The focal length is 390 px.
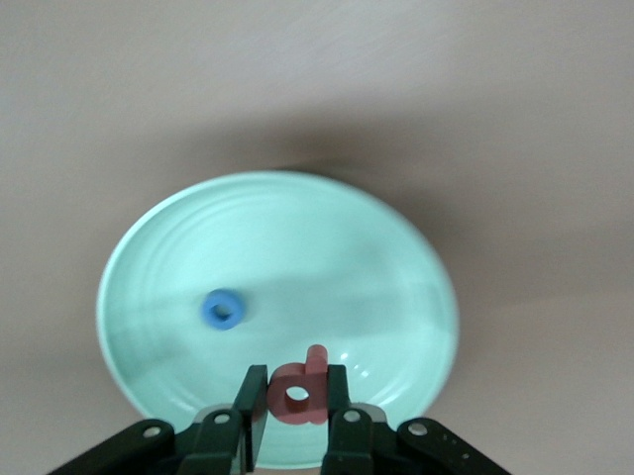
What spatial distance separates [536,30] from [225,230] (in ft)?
0.594

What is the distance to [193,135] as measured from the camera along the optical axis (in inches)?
7.76

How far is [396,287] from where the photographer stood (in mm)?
218

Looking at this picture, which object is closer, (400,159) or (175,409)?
(400,159)

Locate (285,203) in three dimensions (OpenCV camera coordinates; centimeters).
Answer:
(-1.8, -2.0, 20.1)

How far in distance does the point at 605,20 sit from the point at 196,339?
0.888 ft

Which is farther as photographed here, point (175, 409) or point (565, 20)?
point (175, 409)

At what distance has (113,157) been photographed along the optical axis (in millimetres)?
202

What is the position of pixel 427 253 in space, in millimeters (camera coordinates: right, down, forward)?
(54, 6, 193)

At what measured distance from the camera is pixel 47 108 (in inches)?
7.59

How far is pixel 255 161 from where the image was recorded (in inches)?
7.95

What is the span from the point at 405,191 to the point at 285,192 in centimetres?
6.5

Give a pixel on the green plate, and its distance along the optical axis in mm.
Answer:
[158,257], 209 mm

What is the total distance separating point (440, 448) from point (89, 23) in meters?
0.224

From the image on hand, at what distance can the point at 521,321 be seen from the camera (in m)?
0.237

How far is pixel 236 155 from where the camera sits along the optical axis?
0.201 meters

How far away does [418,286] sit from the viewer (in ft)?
0.693
